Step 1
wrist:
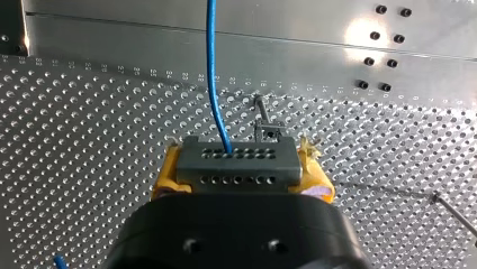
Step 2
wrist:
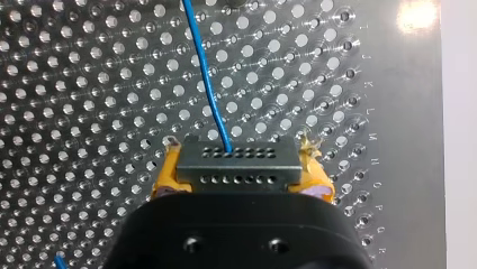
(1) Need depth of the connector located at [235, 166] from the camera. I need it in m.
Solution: Roughly 0.117 metres.
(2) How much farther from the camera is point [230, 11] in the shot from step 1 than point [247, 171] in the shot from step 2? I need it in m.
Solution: 0.282 metres.
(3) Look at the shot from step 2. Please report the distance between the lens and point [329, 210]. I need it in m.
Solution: Roughly 0.084 metres.
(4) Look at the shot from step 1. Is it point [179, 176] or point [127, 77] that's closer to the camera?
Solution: Point [179, 176].
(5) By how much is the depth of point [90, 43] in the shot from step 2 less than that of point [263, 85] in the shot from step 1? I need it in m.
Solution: 0.162 metres.
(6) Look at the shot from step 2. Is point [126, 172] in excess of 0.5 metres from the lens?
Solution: Nope.
